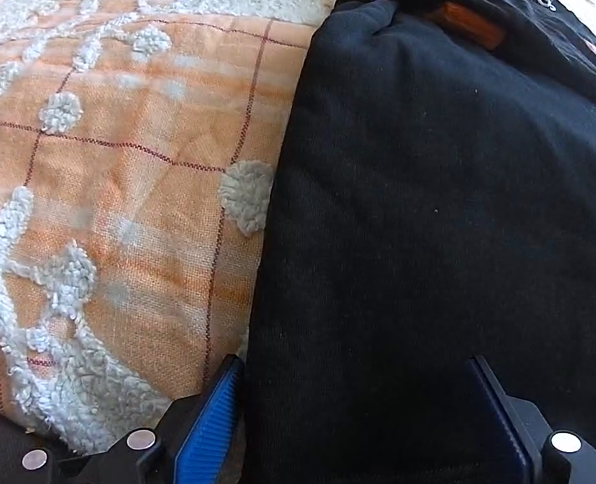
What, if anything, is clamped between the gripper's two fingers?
Nothing is clamped between the gripper's fingers, which are spread apart.
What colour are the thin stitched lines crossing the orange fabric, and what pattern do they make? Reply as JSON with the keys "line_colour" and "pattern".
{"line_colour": "dark red", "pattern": "grid"}
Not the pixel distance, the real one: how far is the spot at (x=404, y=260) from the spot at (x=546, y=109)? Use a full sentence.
Taking depth into account, the spot at (x=404, y=260) and the spot at (x=546, y=109) are 12.1 centimetres apart.
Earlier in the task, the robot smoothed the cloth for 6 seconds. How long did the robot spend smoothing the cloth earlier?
6 seconds
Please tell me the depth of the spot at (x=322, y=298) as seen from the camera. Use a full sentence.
The z-distance from the camera to the spot at (x=322, y=298) is 11.2 centimetres.
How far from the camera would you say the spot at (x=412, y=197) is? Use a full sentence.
Measured from the camera, the spot at (x=412, y=197) is 12.5 centimetres away.
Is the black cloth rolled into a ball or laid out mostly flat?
The black cloth is laid out mostly flat.
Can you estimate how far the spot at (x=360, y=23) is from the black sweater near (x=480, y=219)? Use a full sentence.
The black sweater near (x=480, y=219) and the spot at (x=360, y=23) are 9.3 centimetres apart.
